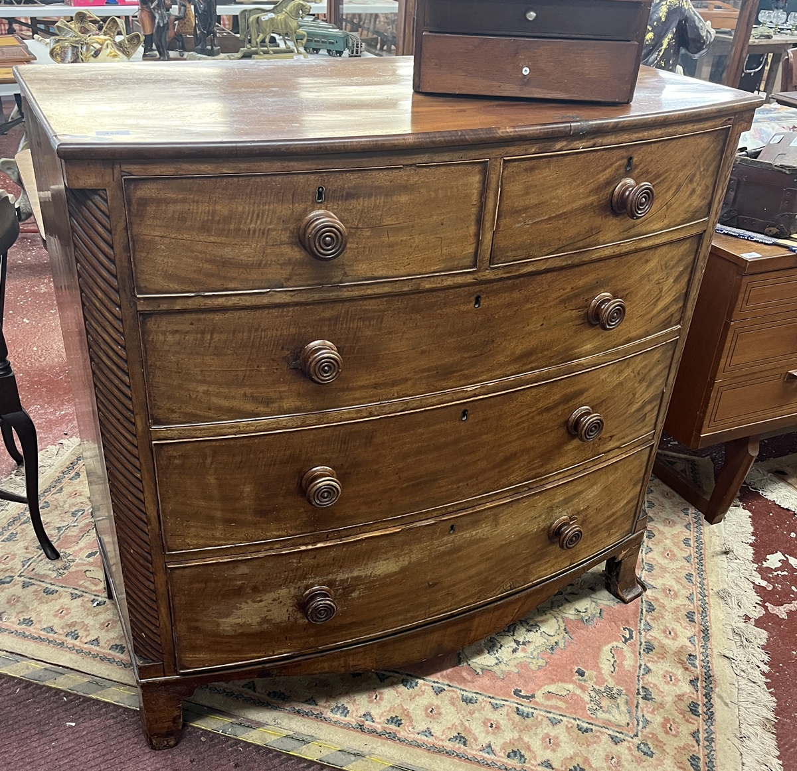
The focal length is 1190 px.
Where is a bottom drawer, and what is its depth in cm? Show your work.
Location: (391, 571)
Edge pixels: (176, 635), (634, 507)
Span in pixels = √((634 - 176)² + (635 - 507)²) = 476 px
Real span ≈ 84.0 cm
Depth = focal length · real span / span in pixels = 1190 · 84.0 / 476 = 210.0 cm
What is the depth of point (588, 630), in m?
2.467
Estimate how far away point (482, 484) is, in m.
2.077
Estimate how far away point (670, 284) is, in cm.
211.8
